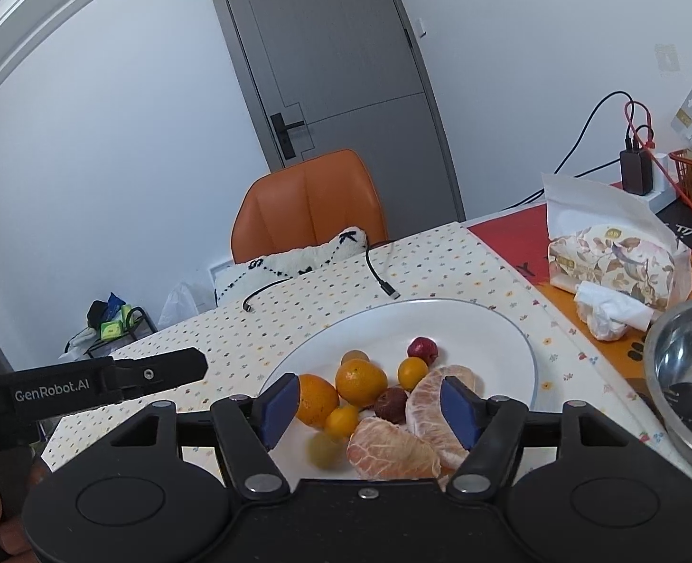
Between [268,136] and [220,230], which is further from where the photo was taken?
[220,230]

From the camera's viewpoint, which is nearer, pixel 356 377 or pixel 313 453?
pixel 313 453

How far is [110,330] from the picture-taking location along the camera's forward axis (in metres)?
1.628

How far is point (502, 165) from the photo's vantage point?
1.220m

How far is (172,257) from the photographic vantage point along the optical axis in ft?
5.777

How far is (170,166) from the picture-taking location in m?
1.588

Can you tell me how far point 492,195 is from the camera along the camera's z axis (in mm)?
1404

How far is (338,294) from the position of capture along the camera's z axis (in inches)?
18.73

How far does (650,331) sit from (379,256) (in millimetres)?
422

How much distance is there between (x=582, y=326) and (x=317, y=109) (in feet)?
5.284

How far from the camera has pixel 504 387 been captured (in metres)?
0.212

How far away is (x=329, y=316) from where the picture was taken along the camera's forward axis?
0.426 metres

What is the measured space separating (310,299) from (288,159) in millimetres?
1332

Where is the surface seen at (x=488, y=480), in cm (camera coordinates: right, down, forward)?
(2.6, 3.6, 5.4)

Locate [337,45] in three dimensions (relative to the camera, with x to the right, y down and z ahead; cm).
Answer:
(-6.1, -114.9, 145.3)

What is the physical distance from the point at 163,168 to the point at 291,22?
97.0 centimetres

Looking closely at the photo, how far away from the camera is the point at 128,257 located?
172.3cm

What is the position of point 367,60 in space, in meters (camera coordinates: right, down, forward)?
(0.088, -1.088, 1.496)

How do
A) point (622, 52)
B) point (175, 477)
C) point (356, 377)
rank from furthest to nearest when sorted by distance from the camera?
point (622, 52) > point (356, 377) > point (175, 477)

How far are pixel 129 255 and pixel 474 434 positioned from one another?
2.064 meters

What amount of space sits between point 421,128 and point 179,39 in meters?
1.354

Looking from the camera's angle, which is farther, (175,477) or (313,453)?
(313,453)

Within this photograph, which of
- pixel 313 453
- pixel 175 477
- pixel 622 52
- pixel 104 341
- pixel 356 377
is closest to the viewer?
pixel 175 477
